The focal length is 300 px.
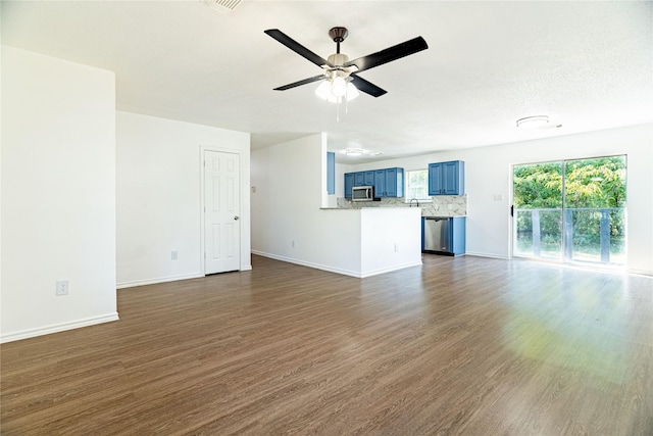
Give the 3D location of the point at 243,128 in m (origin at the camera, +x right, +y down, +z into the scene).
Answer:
(-1.39, -1.51, 5.08)

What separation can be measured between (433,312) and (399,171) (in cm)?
552

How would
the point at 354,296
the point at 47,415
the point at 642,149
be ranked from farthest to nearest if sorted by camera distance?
the point at 642,149 → the point at 354,296 → the point at 47,415

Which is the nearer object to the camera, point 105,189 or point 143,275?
point 105,189

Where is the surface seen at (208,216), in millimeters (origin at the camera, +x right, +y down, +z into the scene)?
(-1950, -17, 5012)

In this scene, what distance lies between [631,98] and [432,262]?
3.78 m

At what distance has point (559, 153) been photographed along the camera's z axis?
571 centimetres

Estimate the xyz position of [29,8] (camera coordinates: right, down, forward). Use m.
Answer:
(-2.05, -1.44, 2.09)

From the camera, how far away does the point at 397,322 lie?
9.77ft

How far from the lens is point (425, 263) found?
19.9ft

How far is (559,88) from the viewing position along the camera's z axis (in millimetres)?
3346

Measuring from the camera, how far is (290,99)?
12.3 ft

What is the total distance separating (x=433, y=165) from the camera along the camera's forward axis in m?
7.44

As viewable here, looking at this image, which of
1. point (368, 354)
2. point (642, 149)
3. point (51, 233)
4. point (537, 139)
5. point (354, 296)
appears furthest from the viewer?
point (537, 139)

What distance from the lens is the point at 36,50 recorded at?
2.64 metres

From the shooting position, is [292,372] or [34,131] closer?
[292,372]

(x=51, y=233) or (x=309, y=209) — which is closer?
(x=51, y=233)

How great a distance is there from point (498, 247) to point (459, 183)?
165cm

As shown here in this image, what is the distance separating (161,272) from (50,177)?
85.1 inches

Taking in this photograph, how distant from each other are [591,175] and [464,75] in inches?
166

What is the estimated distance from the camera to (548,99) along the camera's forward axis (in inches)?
146

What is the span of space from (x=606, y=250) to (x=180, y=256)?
7.22 m

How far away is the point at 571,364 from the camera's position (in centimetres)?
219
